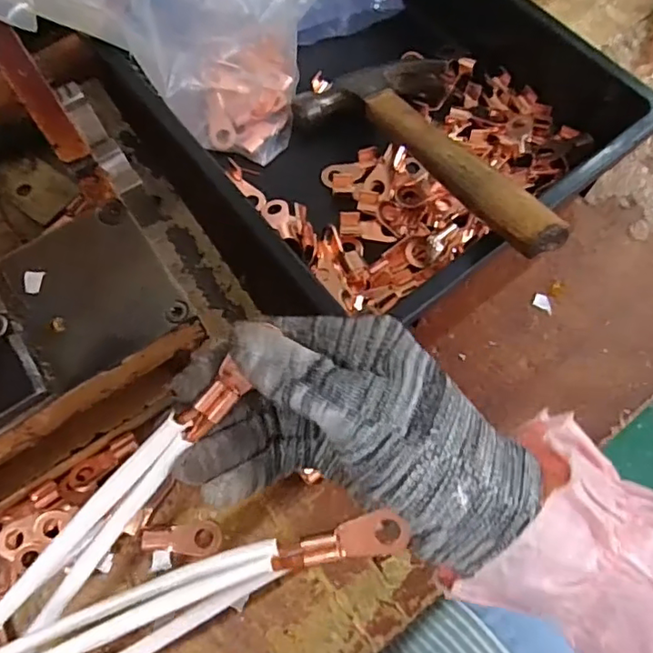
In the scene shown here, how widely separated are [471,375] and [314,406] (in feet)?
0.585

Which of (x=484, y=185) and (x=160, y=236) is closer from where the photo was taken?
(x=484, y=185)

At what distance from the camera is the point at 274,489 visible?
0.333 m

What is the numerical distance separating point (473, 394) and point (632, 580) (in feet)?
0.526

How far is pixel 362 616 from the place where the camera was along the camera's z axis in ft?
1.017

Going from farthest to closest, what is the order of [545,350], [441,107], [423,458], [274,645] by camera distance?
[441,107]
[545,350]
[274,645]
[423,458]

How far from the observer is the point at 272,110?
413 mm

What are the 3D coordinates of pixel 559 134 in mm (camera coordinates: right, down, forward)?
(165, -136, 407)

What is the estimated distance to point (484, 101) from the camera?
42.1cm

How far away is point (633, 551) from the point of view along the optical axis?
201 mm

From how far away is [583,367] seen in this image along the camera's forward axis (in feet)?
1.176

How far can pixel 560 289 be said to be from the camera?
1.219 ft

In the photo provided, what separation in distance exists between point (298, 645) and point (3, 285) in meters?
0.237

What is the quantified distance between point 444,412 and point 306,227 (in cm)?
21.5

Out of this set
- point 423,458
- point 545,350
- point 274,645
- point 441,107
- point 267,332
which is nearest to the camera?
point 423,458

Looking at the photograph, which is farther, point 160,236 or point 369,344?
point 160,236

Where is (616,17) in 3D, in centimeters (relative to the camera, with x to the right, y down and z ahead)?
(23.1, -24.6, 45.6)

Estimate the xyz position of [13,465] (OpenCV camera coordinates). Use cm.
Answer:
(-17.5, 7.8, 32.9)

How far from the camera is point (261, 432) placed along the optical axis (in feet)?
0.768

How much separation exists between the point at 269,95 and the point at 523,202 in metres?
0.206

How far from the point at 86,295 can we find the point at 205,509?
136 millimetres

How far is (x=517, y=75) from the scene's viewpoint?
17.52 inches
